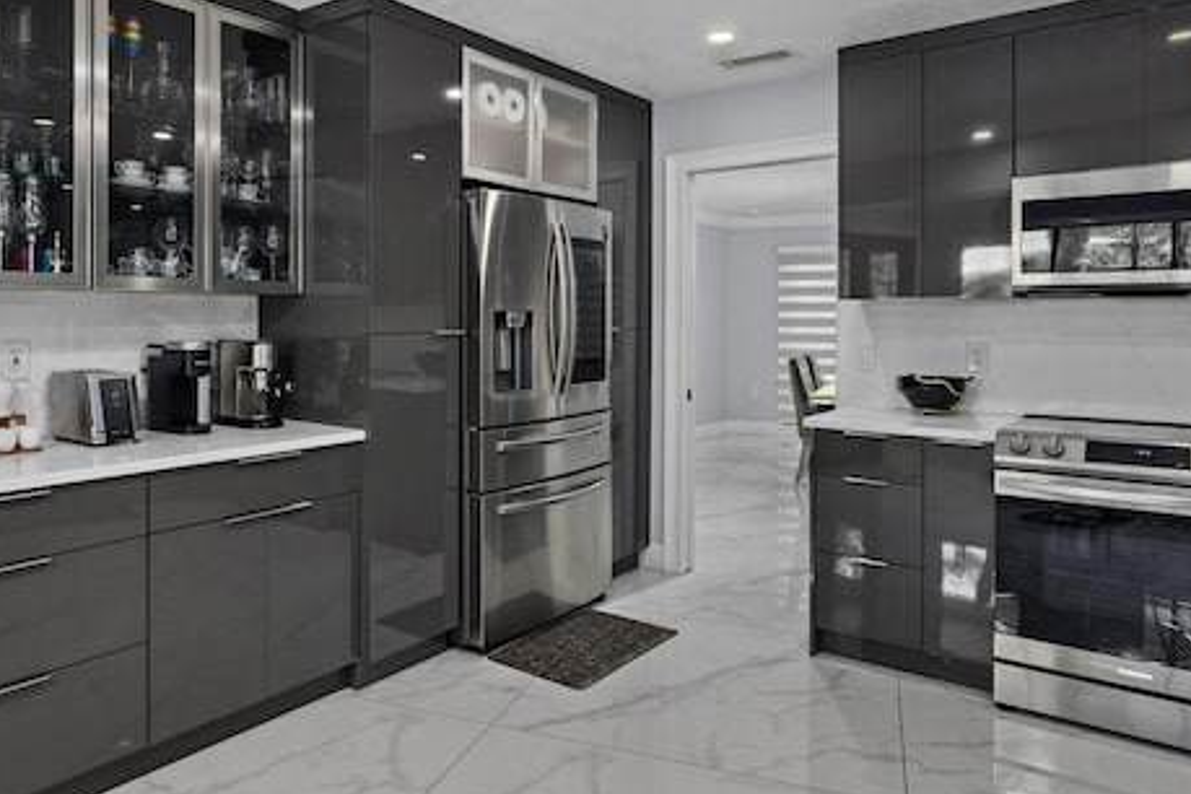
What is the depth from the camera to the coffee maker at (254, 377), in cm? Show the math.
Edges: (249, 339), (249, 426)
True size across the line of sight ≈ 31.2 cm
Size in pixels = 426 − 339 = 87 px
Focal length ≈ 910 px
Distance from the camera = focal length × true size ÷ size in pixels = 910 × 31.2 ÷ 87 = 326.3 cm
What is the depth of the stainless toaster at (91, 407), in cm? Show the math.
Edges: (45, 407), (138, 407)
True size across the line of sight ≈ 28.9 cm
Size in pixels = 138 − 45 = 93 px
Distance from the camera = focal length × true size ÷ size in pixels = 910 × 28.9 ÷ 93 = 282.8 cm
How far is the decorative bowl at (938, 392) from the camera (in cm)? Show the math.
Edges: (896, 386), (967, 391)
True size across the line of sight ≈ 28.0 cm
Size in pixels = √((967 − 896)² + (391 − 386)²) = 71 px
Distance from the camera = focal length × true size ÷ size in pixels = 910 × 28.0 ÷ 71 = 358.9 cm
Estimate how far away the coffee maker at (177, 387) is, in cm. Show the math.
Edges: (177, 341), (177, 433)
True size across the line of sight ≈ 31.0 cm
Size in pixels = 433 − 341 = 92 px
Distance from the camera = focal length × true size ÷ size in pixels = 910 × 31.0 ÷ 92 = 306.6 cm
